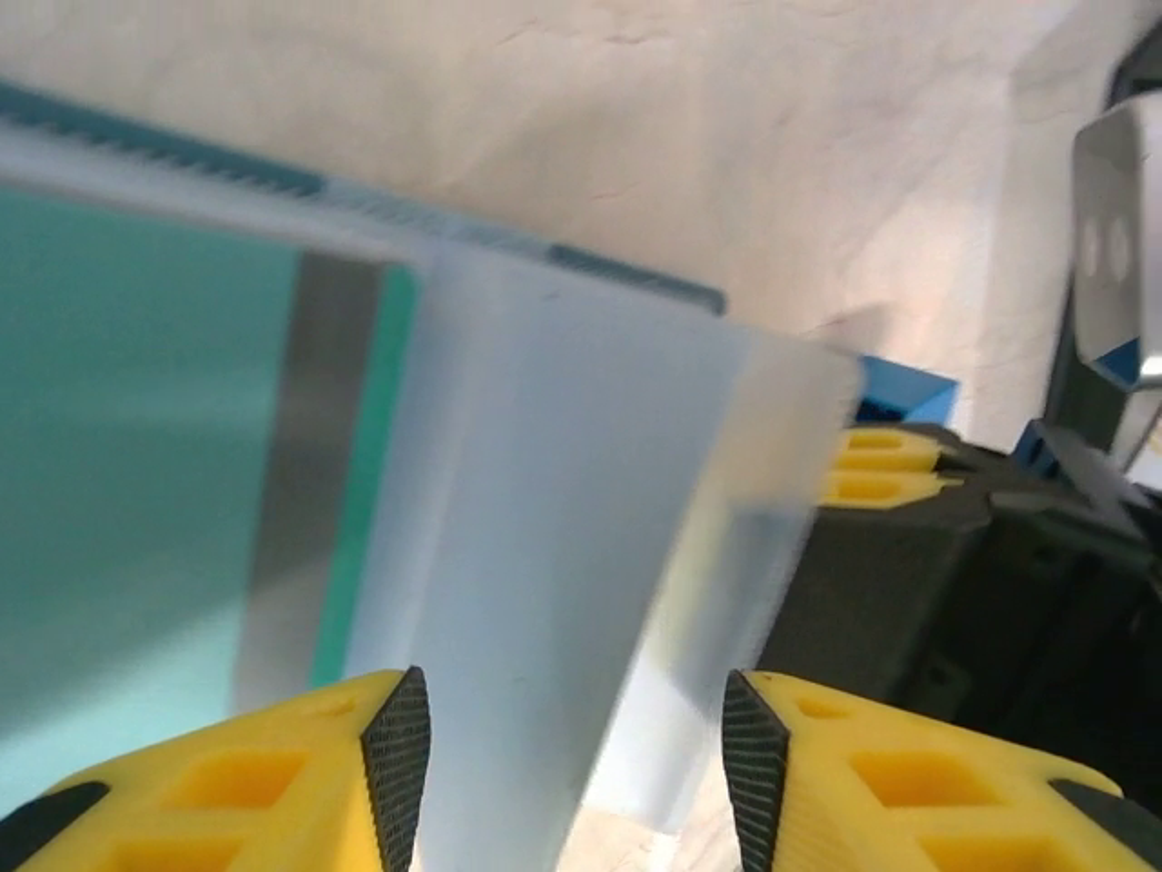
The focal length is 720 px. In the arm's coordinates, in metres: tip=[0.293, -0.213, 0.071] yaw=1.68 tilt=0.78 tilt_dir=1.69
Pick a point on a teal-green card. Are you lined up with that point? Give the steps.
Teal-green card: pixel (146, 455)
Where the gripper would land if it went straight down: (412, 581)
Gap right in the picture ≈ -0.031 m
Gap up in the picture ≈ 0.032 m
Picture right, in the arm's axes = (cos(yaw), sin(yaw)) = (cos(1.68), sin(1.68)) = (-0.109, 0.994)
Picture up, in the arm's axes = (-sin(yaw), cos(yaw)) = (-0.994, -0.109)
Move = gap right * picture right + gap up * picture up = -0.031 * (-0.109, 0.994) + 0.032 * (-0.994, -0.109) = (-0.028, -0.034) m
Goal = tip + move = (0.293, -0.213) + (-0.028, -0.034) = (0.265, -0.247) m
Length of the move = sqrt((-0.028)^2 + (-0.034)^2) = 0.044 m
Lined up (within 0.02 m)? 0.044 >= 0.02, so no
